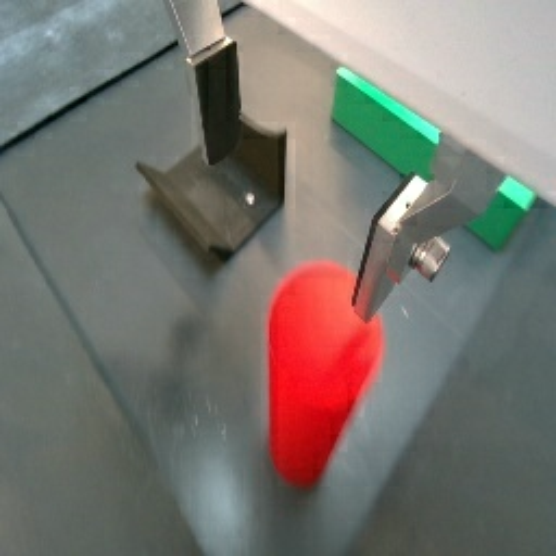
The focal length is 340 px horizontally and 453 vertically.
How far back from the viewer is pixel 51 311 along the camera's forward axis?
0.987 ft

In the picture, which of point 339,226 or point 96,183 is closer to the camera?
point 339,226

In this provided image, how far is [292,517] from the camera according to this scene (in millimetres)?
250

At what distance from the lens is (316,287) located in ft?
0.510

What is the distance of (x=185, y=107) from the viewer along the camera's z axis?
454 millimetres

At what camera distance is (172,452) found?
269mm

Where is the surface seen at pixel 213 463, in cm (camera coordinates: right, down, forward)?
(-4.6, 11.0, 26.6)

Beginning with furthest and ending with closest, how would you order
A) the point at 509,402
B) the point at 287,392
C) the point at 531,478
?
1. the point at 509,402
2. the point at 531,478
3. the point at 287,392

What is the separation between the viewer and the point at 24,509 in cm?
19.3

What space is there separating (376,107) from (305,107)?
10.5cm

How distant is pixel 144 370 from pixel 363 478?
0.196 m

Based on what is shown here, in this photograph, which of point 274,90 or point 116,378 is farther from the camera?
point 274,90

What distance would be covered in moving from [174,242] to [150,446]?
157mm

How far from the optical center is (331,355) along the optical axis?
0.462 feet

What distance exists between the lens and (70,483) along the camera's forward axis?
8.45 inches

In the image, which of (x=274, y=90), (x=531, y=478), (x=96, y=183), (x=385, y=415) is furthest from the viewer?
(x=274, y=90)

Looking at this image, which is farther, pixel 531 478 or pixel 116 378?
pixel 116 378

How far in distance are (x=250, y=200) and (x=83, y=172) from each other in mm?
207

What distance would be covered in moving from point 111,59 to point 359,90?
1.127 ft

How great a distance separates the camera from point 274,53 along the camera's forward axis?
1.673 feet

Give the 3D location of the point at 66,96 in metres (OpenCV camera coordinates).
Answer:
(-0.275, -0.182, 0.449)

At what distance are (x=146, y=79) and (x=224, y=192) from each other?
217 millimetres

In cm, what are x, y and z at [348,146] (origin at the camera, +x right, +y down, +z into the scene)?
(9.6, -12.3, 42.1)
